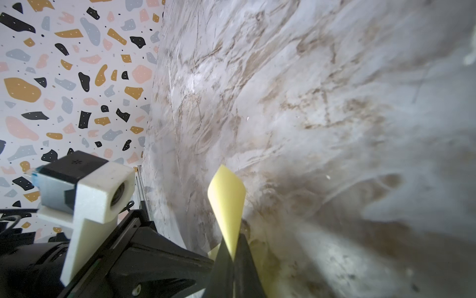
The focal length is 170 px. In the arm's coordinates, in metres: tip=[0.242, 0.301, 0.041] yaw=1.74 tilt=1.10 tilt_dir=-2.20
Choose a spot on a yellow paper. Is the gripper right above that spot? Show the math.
Yellow paper: at (223, 203)
Going straight down, the gripper lands at: (269, 235)
Gap right in the picture ≈ -0.001 m
Gap up in the picture ≈ 0.020 m
Picture right, in the arm's axes = (cos(yaw), sin(yaw)) = (cos(1.74), sin(1.74)) = (-0.168, 0.986)
Picture up, in the arm's axes = (-sin(yaw), cos(yaw)) = (-0.986, -0.168)
Move = gap right · picture right + gap up · picture up = -0.001 · (-0.168, 0.986) + 0.020 · (-0.986, -0.168) = (-0.020, -0.004) m
New position = tip + move = (0.242, 0.301) + (-0.020, -0.004) = (0.222, 0.297) m
Length of the move = √((-0.020)² + (-0.004)²) = 0.02040 m
Lined up (within 0.02 m)? 0.02040 ≥ 0.02, so no
